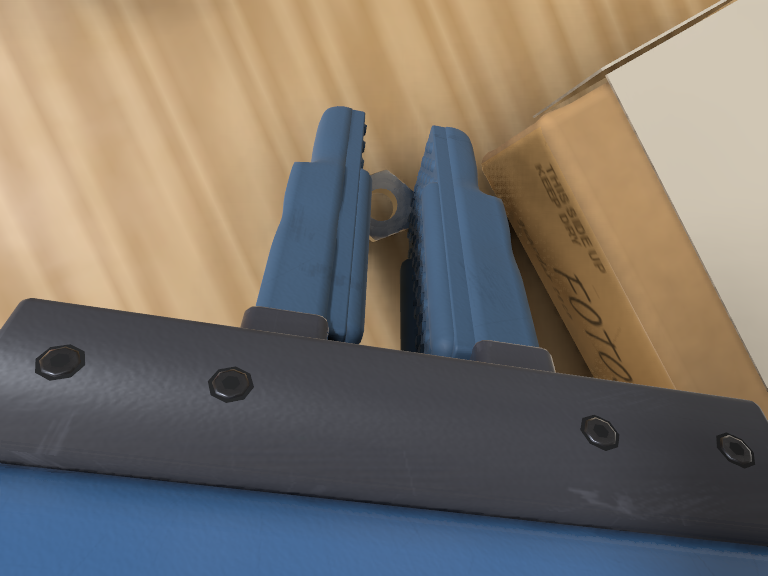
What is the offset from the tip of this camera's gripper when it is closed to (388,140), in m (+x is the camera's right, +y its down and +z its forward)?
(0.000, -0.012, 0.022)

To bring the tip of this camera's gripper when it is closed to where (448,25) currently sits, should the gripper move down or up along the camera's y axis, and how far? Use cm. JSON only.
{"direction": "up", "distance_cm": 4.8}

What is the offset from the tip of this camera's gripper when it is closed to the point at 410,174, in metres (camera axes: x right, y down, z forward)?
(0.007, -0.002, 0.023)

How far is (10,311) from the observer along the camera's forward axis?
160 mm

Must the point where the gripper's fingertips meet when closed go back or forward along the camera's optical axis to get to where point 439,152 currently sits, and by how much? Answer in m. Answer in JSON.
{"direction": "back", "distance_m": 0.019}

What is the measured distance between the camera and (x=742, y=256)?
13.2cm

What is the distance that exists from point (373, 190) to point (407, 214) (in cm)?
1.1

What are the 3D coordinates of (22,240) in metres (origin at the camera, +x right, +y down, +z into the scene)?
(-0.103, -0.013, 0.160)

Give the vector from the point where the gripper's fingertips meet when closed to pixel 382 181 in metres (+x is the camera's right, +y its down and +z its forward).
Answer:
(-0.002, 0.004, 0.001)

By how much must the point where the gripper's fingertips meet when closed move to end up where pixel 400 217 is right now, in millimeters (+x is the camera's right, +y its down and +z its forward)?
(3, 14, 2)

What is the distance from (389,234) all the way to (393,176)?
0.051ft

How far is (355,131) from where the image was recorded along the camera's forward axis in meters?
0.131

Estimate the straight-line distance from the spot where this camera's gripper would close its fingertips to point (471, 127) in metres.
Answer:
0.040

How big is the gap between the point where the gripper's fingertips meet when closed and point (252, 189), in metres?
0.044

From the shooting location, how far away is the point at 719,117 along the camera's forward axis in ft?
0.428

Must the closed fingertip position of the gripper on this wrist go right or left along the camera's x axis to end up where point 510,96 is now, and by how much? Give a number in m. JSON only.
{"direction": "right", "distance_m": 0.038}

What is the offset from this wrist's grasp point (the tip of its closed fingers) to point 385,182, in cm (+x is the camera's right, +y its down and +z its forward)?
(-0.1, 0.4, 0.2)

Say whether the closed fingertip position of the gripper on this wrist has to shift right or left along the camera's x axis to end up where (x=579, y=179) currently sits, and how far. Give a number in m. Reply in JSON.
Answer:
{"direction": "right", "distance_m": 0.043}

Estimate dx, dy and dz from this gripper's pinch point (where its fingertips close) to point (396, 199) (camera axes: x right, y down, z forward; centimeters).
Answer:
(0.2, 0.9, 0.2)
